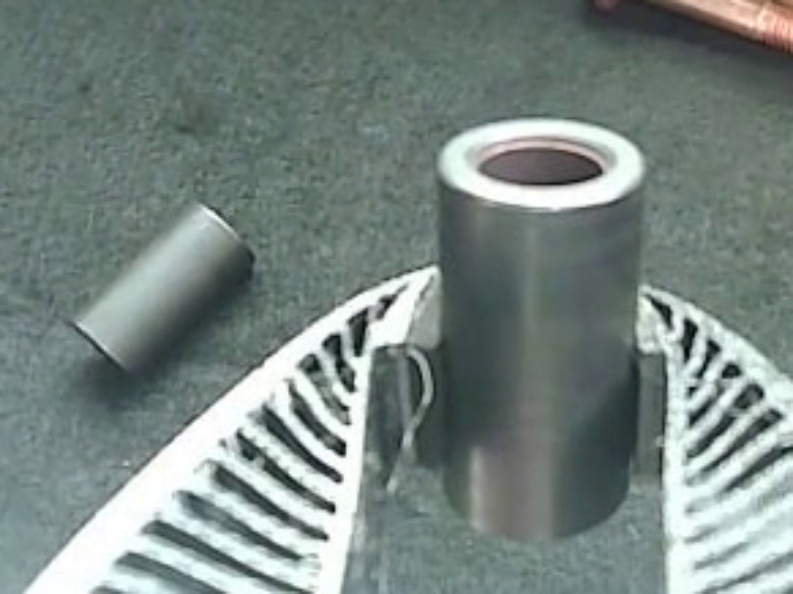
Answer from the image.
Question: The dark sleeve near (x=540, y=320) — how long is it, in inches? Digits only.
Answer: 1.5

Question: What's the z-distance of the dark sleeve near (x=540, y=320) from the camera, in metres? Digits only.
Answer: 0.107

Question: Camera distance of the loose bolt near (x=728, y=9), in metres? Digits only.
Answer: 0.297

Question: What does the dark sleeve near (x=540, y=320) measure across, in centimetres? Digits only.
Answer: 1.8

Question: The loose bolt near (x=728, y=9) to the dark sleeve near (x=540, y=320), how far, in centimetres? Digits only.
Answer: 20.0

